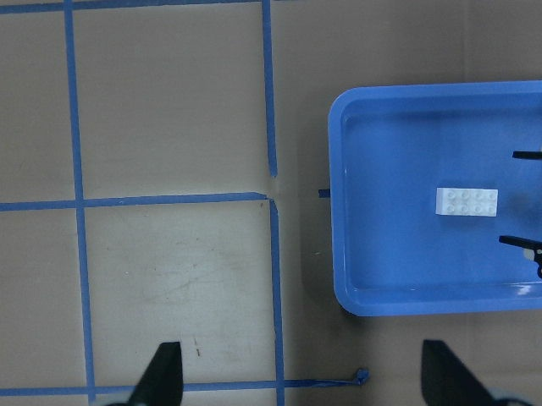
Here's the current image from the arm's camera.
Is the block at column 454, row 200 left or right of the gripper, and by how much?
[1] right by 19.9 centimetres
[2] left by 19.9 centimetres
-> 1
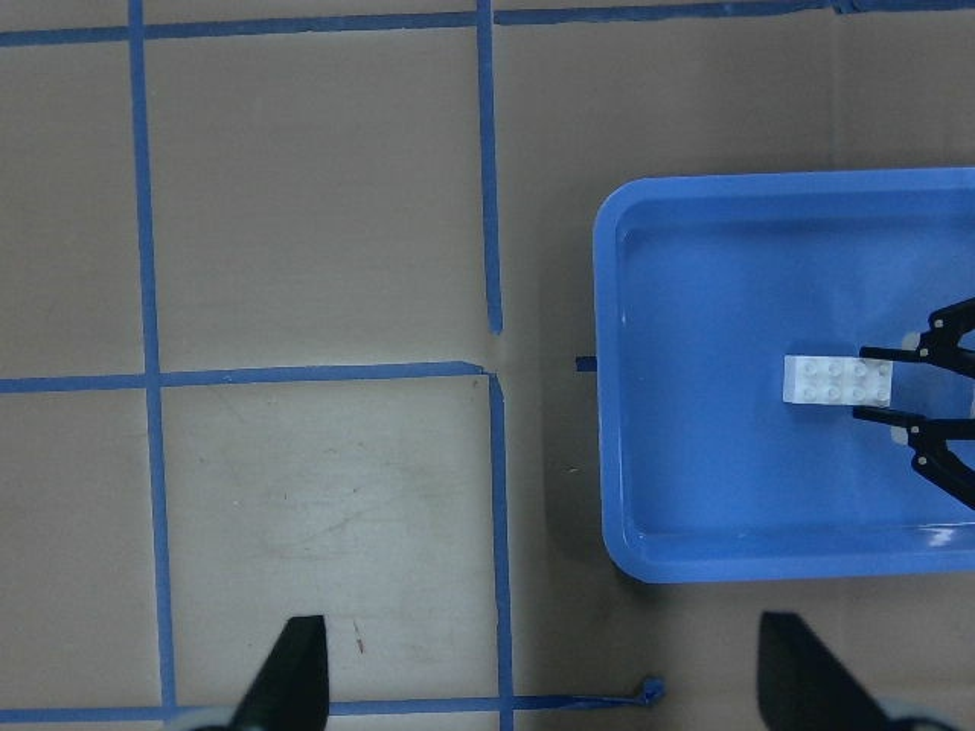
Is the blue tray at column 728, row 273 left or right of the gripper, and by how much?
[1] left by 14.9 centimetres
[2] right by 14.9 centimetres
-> 2
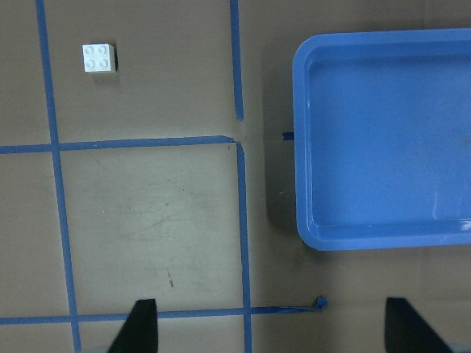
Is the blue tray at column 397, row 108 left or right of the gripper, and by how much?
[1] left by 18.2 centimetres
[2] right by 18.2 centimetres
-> 2
